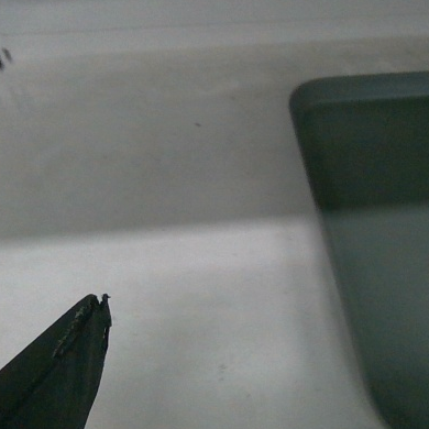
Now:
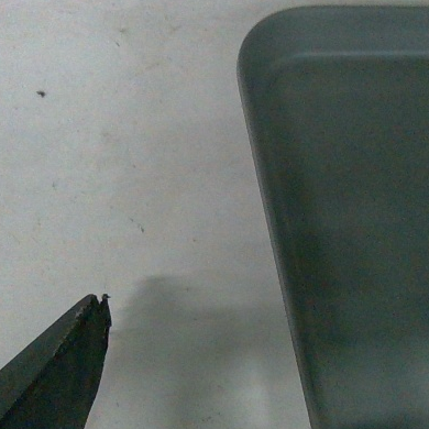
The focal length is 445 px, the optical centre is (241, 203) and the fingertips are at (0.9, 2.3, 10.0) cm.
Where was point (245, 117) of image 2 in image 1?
[295, 133]
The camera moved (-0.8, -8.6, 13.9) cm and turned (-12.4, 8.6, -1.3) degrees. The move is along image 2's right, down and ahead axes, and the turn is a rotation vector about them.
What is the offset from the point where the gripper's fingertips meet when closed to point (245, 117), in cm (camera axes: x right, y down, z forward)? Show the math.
Match in image 1: (295, 133)
Lens distortion: small
Corrected for the turn = (295, 133) rotated by (12.4, -8.6, 1.3) degrees = (232, 30)
Parallax in y = 30 - 117 = -87 px
Pixels from centre = 30 - 203 = -173 px
Depth = (focal length × move down - pixels from centre × move ahead) / parallax = (445 × (-8.6) - (-173) × 13.9) / (-87) = (-3827 - (-2404.7)) / (-87) = -1422.3 / (-87) = 16.3 cm
Right of the camera = (x - centre x) × depth / focal length = (245 - 241) × 16.3 / 445 = 0.1 cm
Down from the camera = (y - centre y) × depth / focal length = (117 - 203) × 16.3 / 445 = -3.2 cm
From the fingertips = (right, down, depth) - fingertips = (0.1, -3.2, 16.3) - (0.9, 2.3, 10.0) = (-0.8, -5.5, 6.3) cm
Is that point where the fingertips would close? no
